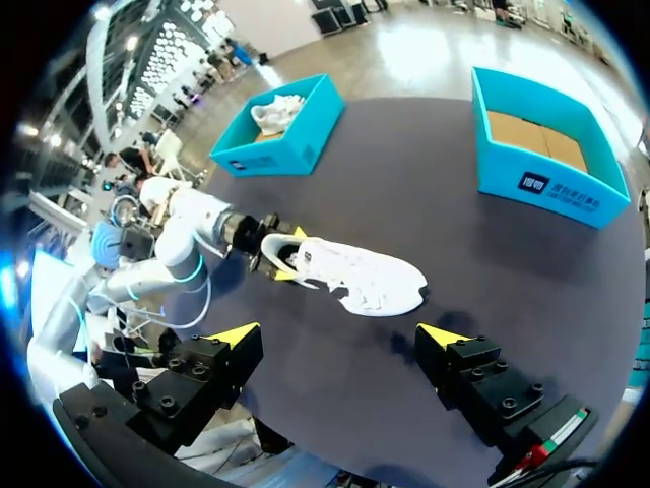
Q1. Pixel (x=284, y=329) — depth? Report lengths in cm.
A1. 42.9 cm.

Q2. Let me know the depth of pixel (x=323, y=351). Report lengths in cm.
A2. 38.3 cm.

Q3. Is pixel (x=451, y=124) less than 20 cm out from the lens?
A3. No.

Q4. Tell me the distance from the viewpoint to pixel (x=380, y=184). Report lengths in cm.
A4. 44.7 cm.

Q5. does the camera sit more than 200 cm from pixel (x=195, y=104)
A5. Yes.

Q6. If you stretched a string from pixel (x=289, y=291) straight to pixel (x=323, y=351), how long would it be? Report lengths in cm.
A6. 14.9 cm.

